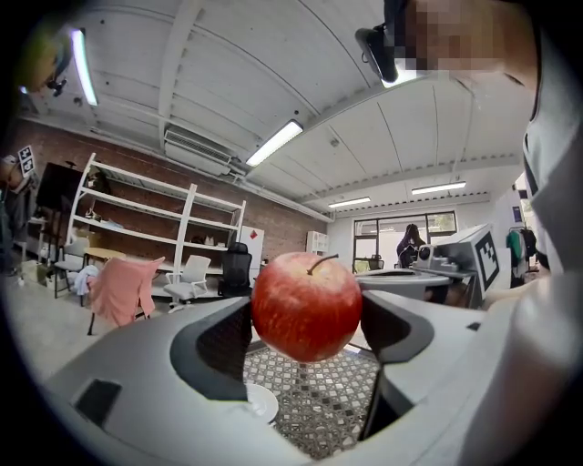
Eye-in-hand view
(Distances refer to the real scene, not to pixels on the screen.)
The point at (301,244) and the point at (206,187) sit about 3.13 meters from each other.
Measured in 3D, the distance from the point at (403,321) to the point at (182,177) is 3.29 meters.
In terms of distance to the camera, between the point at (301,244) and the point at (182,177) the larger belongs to the point at (301,244).
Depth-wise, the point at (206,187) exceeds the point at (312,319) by 2.36 meters.
